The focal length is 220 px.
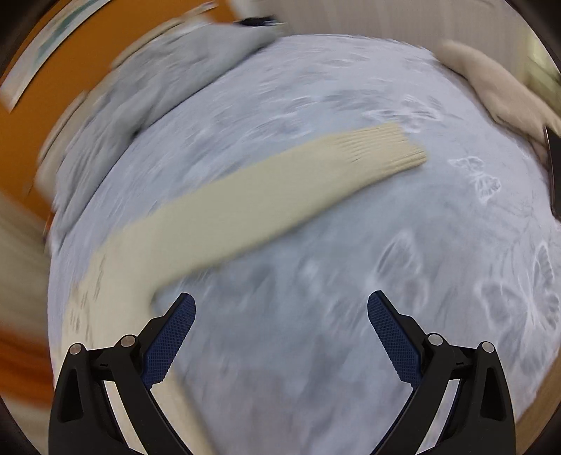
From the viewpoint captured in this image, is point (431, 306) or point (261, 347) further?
point (261, 347)

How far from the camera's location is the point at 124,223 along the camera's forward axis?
389 mm

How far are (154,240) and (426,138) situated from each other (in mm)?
442

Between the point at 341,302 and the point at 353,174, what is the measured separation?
0.483 feet

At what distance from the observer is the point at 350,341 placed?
0.167m

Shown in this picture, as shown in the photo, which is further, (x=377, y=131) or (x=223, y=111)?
(x=223, y=111)

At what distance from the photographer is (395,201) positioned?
209 mm

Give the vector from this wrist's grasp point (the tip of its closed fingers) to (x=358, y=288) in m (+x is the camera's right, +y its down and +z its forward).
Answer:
(0.069, 0.012, 0.057)

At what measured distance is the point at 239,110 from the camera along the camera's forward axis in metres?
0.412

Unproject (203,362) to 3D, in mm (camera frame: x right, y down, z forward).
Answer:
(-86, 140, 200)

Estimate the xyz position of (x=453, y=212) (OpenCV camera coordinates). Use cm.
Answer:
(18.5, -2.5, 17.8)

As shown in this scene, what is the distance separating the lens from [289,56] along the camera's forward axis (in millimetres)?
507

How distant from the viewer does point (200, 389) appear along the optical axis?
187 millimetres

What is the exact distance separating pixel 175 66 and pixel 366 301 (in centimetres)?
114.6

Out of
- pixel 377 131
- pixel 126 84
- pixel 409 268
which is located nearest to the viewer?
pixel 409 268

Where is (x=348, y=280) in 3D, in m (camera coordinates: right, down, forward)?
(0.062, 0.041, 0.193)

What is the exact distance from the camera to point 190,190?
1.100 ft

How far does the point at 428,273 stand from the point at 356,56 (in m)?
0.555

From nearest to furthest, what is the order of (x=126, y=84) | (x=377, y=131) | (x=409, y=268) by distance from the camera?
(x=409, y=268) → (x=377, y=131) → (x=126, y=84)

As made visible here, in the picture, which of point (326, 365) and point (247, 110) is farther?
point (247, 110)

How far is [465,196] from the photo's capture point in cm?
17.8

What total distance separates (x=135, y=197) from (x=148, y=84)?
0.642 metres

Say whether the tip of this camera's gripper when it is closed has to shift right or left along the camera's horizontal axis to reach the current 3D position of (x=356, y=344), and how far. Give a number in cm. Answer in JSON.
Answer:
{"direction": "right", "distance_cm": 6.4}

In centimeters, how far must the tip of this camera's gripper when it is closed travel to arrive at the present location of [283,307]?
7.9

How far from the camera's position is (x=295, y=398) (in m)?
0.157

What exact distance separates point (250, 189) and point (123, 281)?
283 mm

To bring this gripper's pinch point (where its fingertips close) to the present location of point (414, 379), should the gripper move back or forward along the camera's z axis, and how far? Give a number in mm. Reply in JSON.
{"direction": "back", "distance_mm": 73}
